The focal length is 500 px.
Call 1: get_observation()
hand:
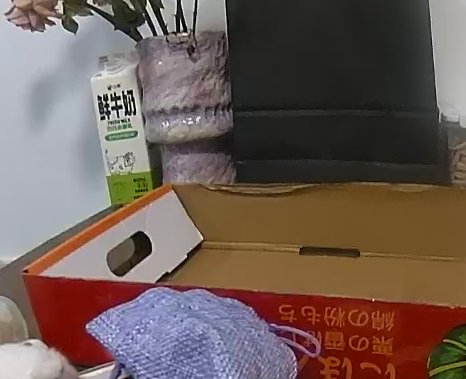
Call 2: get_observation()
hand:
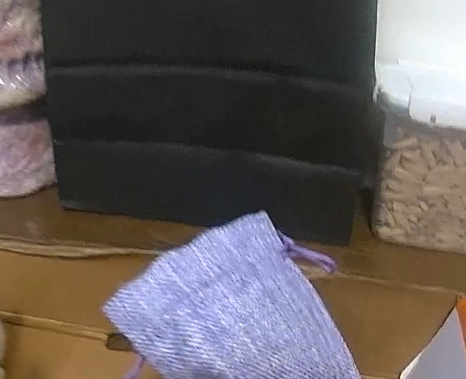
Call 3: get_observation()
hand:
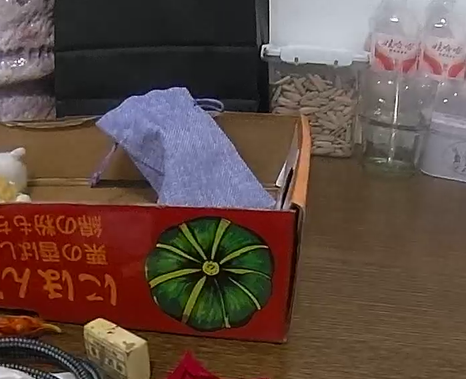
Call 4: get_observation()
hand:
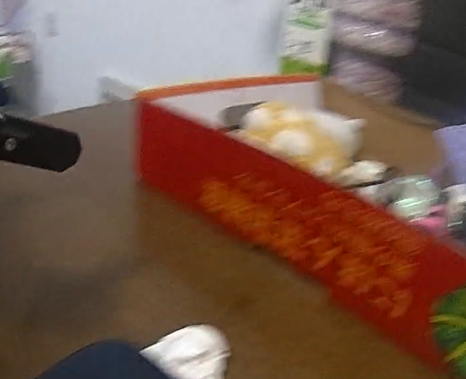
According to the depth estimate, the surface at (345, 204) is 25.3 cm from the camera.
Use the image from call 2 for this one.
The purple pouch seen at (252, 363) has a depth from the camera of 18.5 cm.
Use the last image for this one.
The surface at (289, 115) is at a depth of 41.1 cm.
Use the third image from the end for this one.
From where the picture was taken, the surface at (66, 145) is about 40.6 cm away.
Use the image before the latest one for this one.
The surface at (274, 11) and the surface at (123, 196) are 35.4 cm apart.
